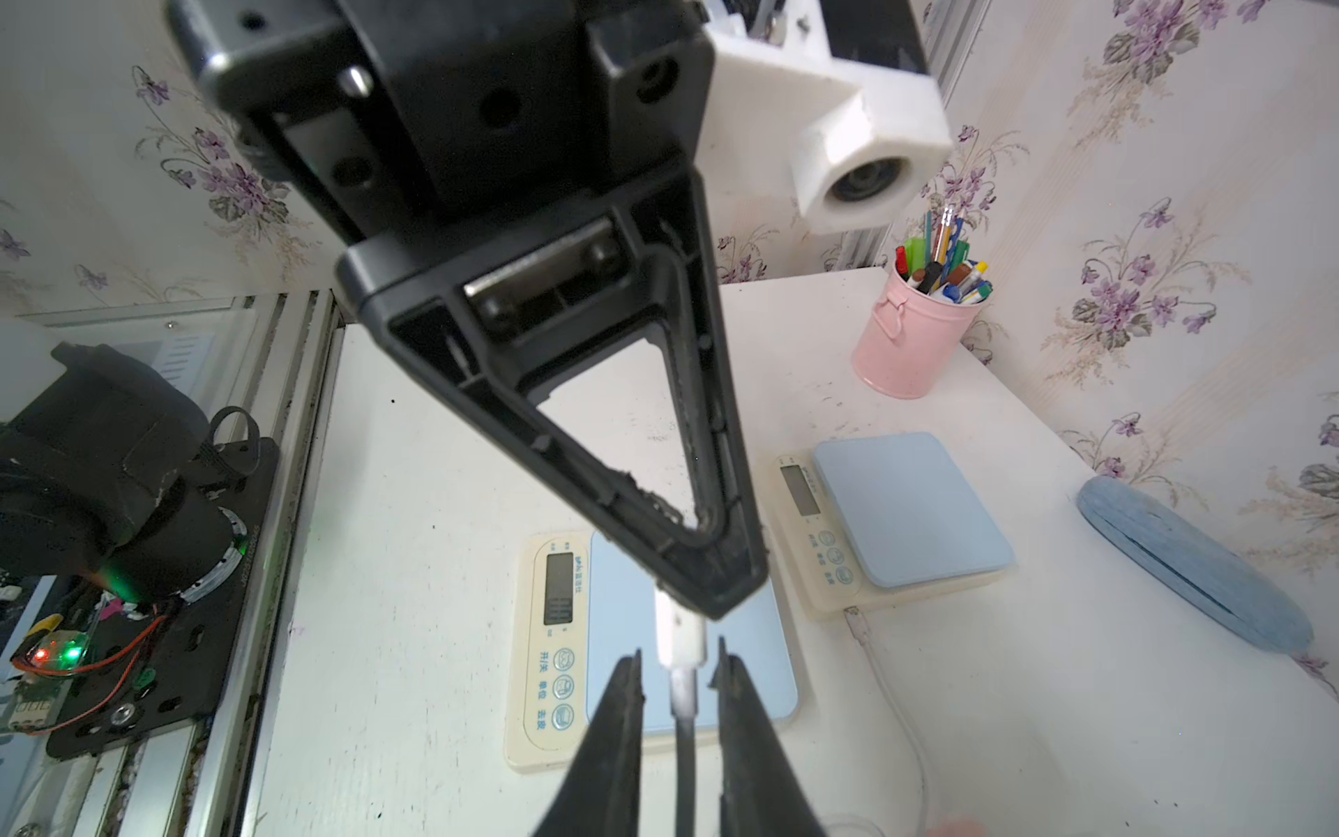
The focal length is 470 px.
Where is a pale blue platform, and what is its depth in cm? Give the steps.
Position in the image: (923, 530)
Edge pixels: (881, 437), (945, 577)
Size in the image = sqrt((945 - 881)^2 + (577 - 437)^2) = 154 px
True size: about 12.1 cm
Depth = focal length * true size / size in the image = 470 * 12.1 / 154 = 36.9 cm
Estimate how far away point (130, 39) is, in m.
0.368
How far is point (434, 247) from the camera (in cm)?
7.7
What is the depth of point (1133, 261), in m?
0.452
